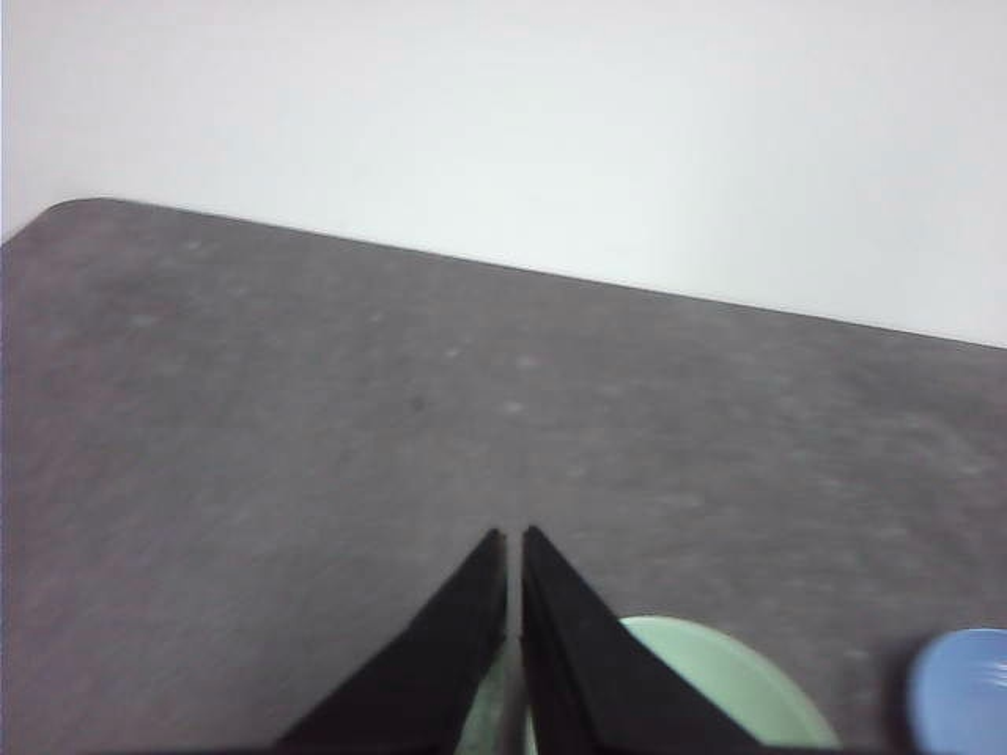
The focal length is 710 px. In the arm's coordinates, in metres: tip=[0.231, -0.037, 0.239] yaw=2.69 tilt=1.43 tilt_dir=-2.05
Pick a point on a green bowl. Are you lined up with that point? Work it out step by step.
Green bowl: pixel (721, 667)
Going straight down, the gripper lands: below the image
Error right in the image ~ 0.137 m
Error up in the image ~ 0.142 m
Image right, in the arm's axes = (cos(yaw), sin(yaw)) = (cos(2.69), sin(2.69)) = (-0.900, 0.436)
Image up, in the arm's axes = (-sin(yaw), cos(yaw)) = (-0.436, -0.900)
Move = error right * image right + error up * image up = 0.137 * (-0.900, 0.436) + 0.142 * (-0.436, -0.900) = (-0.185, -0.068) m
Goal = tip + move = (0.231, -0.037) + (-0.185, -0.068) = (0.046, -0.105) m
Length of the move = sqrt((-0.185)**2 + (-0.068)**2) = 0.197 m
Lined up (within 0.02 m)? 0.197 >= 0.02, so no
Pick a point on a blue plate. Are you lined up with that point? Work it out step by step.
Blue plate: pixel (960, 675)
Going straight down, the gripper lands: below the image
Error right in the image ~ 0.310 m
Error up in the image ~ 0.192 m
Image right, in the arm's axes = (cos(yaw), sin(yaw)) = (cos(2.69), sin(2.69)) = (-0.900, 0.436)
Image up, in the arm's axes = (-sin(yaw), cos(yaw)) = (-0.436, -0.900)
Move = error right * image right + error up * image up = 0.310 * (-0.900, 0.436) + 0.192 * (-0.436, -0.900) = (-0.363, -0.038) m
Goal = tip + move = (0.231, -0.037) + (-0.363, -0.038) = (-0.132, -0.075) m
Length of the move = sqrt((-0.363)**2 + (-0.038)**2) = 0.365 m
Lined up (within 0.02 m)? 0.365 >= 0.02, so no
